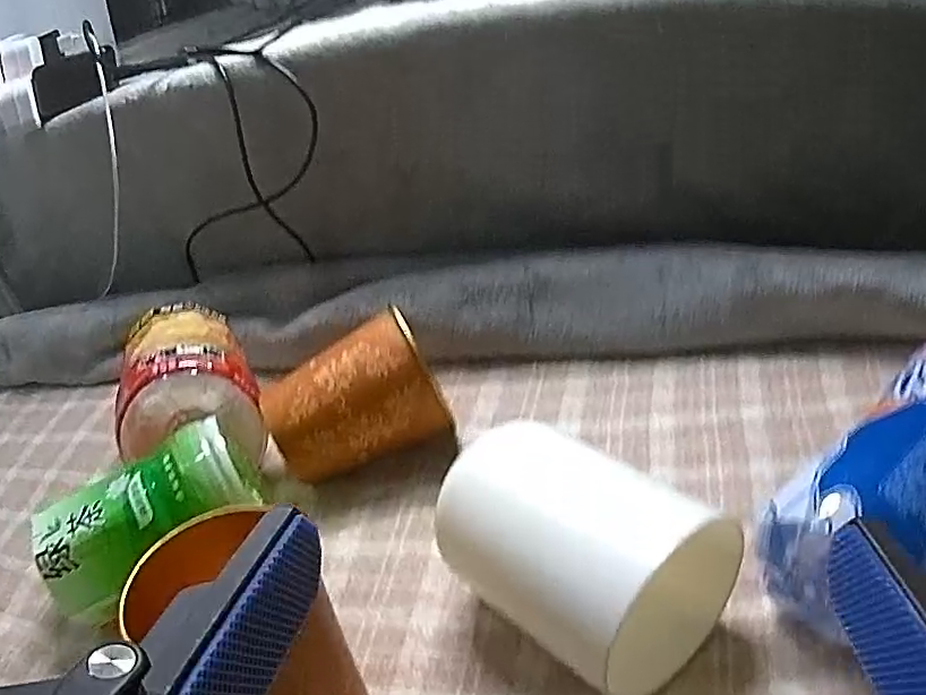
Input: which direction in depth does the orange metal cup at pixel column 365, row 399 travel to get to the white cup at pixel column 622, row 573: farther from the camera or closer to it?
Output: closer
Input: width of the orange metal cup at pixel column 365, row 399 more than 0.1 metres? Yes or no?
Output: no
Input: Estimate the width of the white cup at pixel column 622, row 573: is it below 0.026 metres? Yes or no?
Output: no
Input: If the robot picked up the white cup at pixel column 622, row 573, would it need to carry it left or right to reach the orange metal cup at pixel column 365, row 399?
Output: left
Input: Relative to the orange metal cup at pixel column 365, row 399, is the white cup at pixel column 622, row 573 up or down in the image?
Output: down
